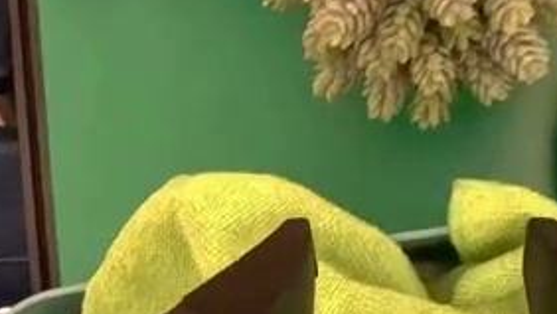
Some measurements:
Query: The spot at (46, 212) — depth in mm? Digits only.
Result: 406
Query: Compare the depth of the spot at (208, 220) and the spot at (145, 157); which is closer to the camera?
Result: spot at (208, 220)
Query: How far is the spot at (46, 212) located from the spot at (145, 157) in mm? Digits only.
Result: 70
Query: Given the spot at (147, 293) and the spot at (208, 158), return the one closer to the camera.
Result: spot at (147, 293)
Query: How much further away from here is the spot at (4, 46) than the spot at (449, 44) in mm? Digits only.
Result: 372
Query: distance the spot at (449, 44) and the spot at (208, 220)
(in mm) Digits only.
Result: 117
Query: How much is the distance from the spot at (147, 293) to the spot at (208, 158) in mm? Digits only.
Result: 150
